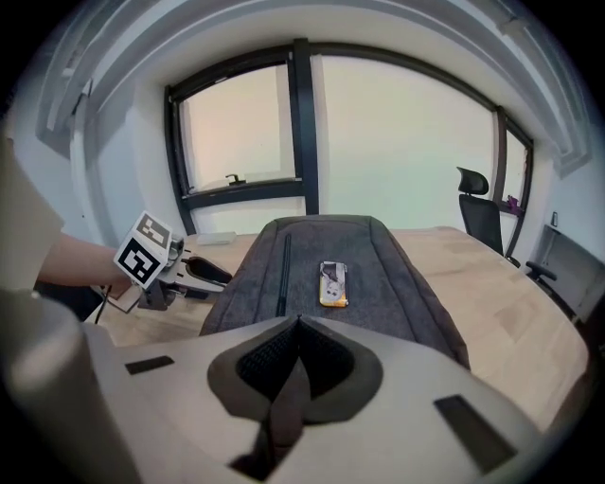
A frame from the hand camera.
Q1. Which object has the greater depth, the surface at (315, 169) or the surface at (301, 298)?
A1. The surface at (315, 169).

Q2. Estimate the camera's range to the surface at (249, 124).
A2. ~26.3 in.

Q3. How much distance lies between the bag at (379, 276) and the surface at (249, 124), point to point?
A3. ~38.0 in.

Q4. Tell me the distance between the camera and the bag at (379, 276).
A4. ~8.5 in.

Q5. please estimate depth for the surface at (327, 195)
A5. ~32.1 in.

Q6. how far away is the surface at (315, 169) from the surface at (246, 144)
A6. ~17.7 in.

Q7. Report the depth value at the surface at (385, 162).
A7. ~27.3 in.

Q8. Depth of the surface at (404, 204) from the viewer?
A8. ~30.5 in.

